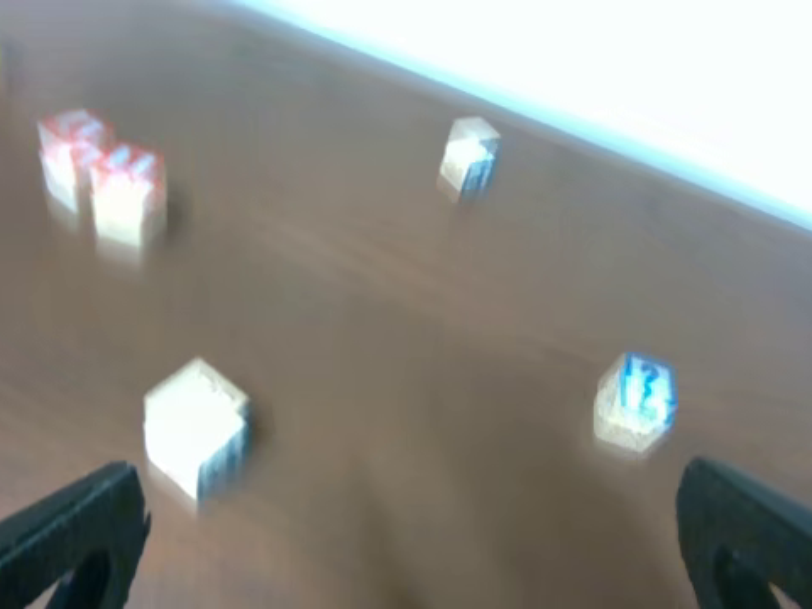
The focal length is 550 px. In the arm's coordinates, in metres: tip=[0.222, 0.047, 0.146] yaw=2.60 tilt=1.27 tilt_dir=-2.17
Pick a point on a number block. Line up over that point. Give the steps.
Number block: at (469, 159)
Where the gripper would land: below the picture
Gap right in the picture ≈ 0.073 m
Gap up in the picture ≈ 0.358 m
Picture right, in the arm's axes = (cos(yaw), sin(yaw)) = (cos(2.60), sin(2.60)) = (-0.857, 0.516)
Picture up, in the arm's axes = (-sin(yaw), cos(yaw)) = (-0.516, -0.857)
Move = gap right * picture right + gap up * picture up = 0.073 * (-0.857, 0.516) + 0.358 * (-0.516, -0.857) = (-0.247, -0.269) m
New position = tip + move = (0.222, 0.047) + (-0.247, -0.269) = (-0.025, -0.222) m
Length of the move = sqrt((-0.247)^2 + (-0.269)^2) = 0.365 m
Lined up already (within 0.02 m)? 0.365 >= 0.02, so no
